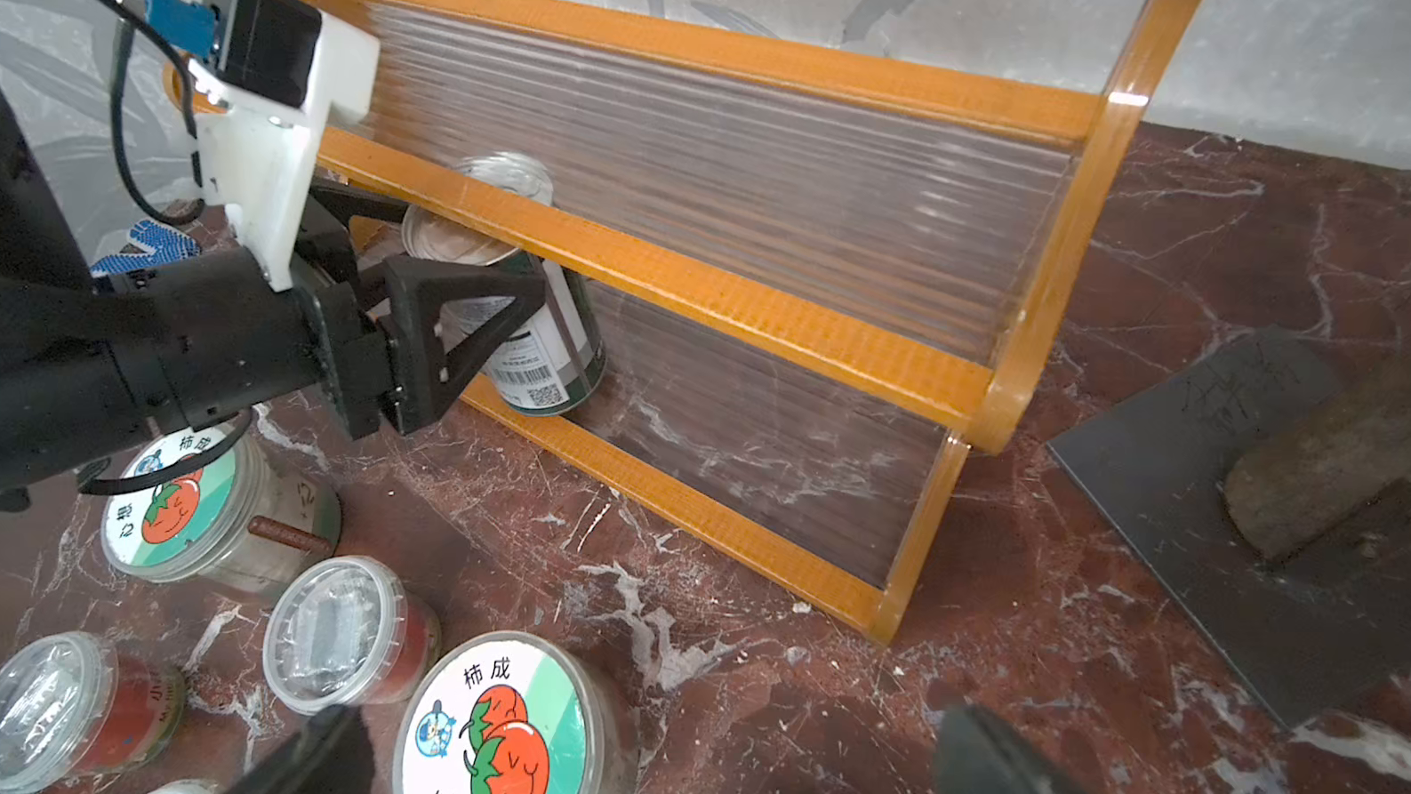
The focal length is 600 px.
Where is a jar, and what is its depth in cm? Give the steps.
Pixel: (239, 522)
Edge pixels: (195, 472), (255, 598)
Size in the image = √((255 - 195)² + (598 - 472)²) = 140 px
Actual size ≈ 7.8 cm
Distance from the camera = focal length × actual size / size in the image = 600 × 7.8 / 140 = 33.4 cm
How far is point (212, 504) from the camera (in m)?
0.316
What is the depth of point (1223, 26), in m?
0.394
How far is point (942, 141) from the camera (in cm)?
24.5
